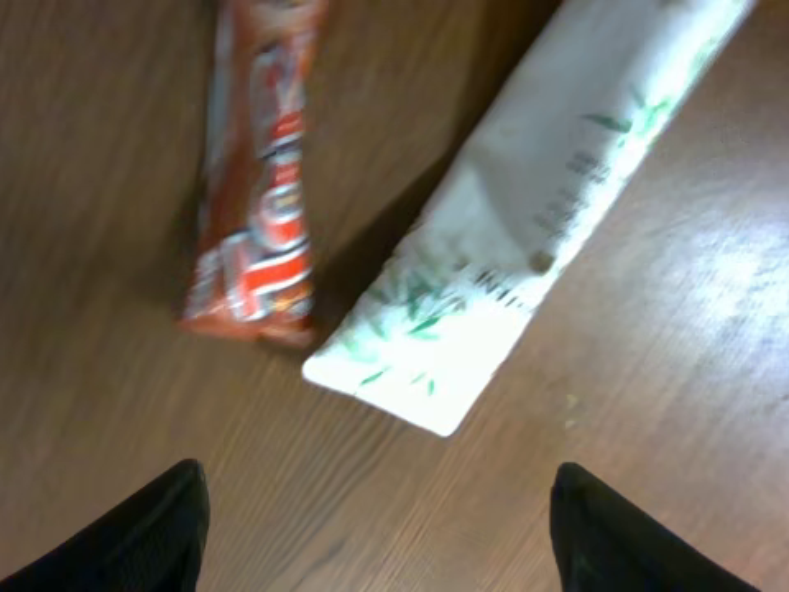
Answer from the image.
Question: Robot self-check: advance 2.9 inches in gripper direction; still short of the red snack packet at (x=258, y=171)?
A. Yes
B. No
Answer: A. Yes

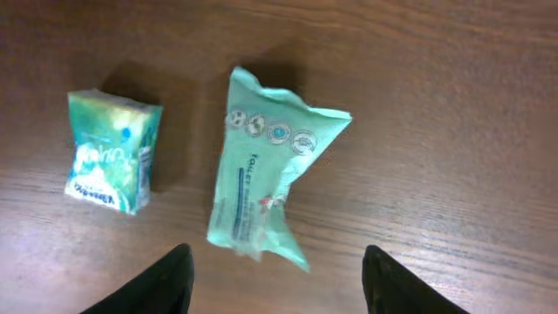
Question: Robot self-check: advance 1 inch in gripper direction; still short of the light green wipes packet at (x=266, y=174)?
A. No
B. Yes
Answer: B. Yes

